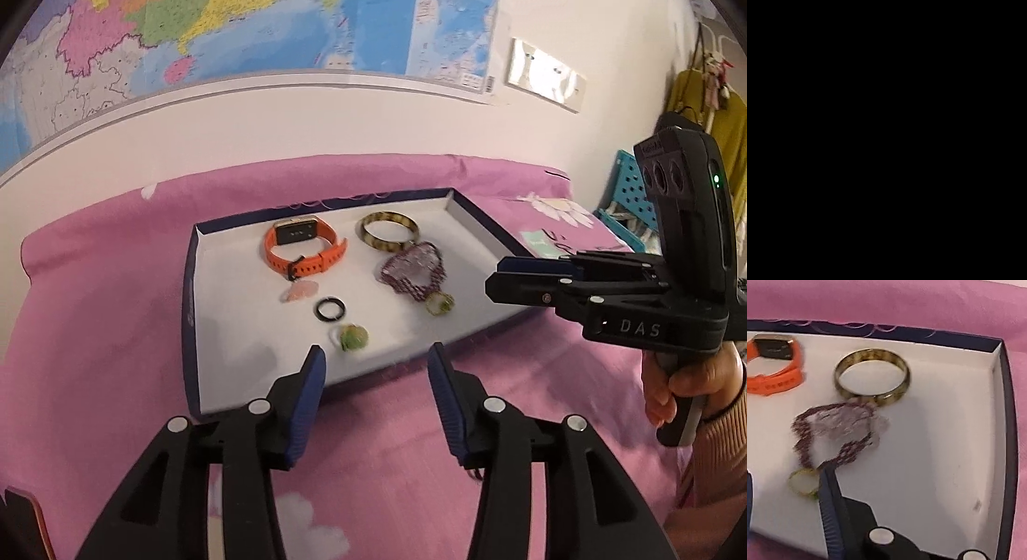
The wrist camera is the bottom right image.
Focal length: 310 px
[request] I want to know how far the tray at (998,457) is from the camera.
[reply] Approx. 195 millimeters.
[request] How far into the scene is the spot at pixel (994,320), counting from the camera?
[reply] Approx. 293 millimeters.
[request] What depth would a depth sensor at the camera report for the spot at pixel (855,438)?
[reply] Approx. 196 millimeters.
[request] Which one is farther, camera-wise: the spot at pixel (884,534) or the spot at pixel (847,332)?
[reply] The spot at pixel (847,332).
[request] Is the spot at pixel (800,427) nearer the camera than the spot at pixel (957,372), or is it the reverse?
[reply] The spot at pixel (800,427).
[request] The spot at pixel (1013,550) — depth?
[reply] Approx. 159 millimeters.
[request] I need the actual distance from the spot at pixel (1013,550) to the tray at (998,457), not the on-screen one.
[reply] Approx. 60 millimeters.
